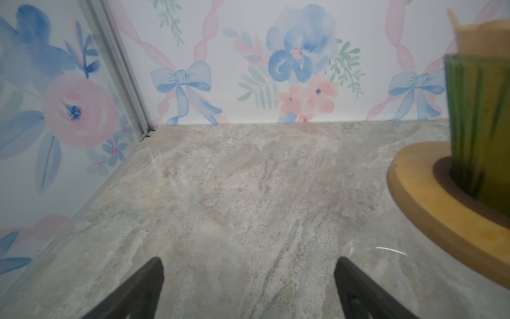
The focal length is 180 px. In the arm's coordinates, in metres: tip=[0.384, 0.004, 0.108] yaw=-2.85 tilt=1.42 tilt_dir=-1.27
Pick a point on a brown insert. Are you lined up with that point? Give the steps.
Brown insert: at (441, 167)
Spot straight below the gripper: below the picture
Offset right in the picture ≈ 0.123 m
Offset up in the picture ≈ 0.040 m
Picture right, in the arm's axes = (cos(yaw), sin(yaw)) = (cos(-2.85), sin(-2.85)) = (-0.958, -0.287)
Picture up, in the arm's axes = (-sin(yaw), cos(yaw)) = (0.287, -0.958)
Move = offset right * picture right + offset up * picture up = 0.123 * (-0.958, -0.287) + 0.040 * (0.287, -0.958) = (-0.106, -0.074) m
New position = tip + move = (0.384, 0.004) + (-0.106, -0.074) = (0.278, -0.070) m
Length of the move = sqrt((-0.106)^2 + (-0.074)^2) = 0.129 m
Lined up (within 0.02 m)? 0.129 >= 0.02, so no
